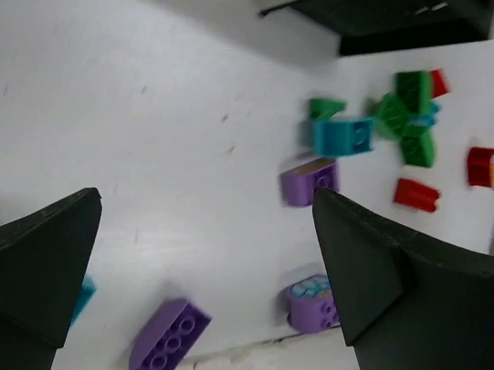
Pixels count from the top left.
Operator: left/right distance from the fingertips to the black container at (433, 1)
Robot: 14 cm right.
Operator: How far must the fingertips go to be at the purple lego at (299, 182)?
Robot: 19 cm.
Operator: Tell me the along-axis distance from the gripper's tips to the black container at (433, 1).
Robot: 13 cm.
